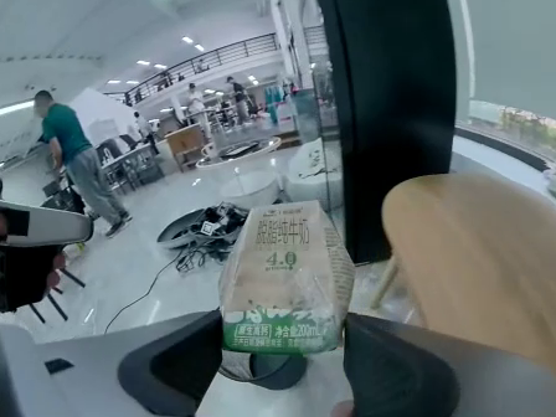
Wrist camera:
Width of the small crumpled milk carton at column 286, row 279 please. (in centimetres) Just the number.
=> 7.3
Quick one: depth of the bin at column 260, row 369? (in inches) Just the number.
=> 20.4
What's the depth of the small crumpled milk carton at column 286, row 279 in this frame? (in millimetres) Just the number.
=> 95
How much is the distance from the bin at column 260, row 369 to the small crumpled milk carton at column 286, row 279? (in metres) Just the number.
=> 0.609
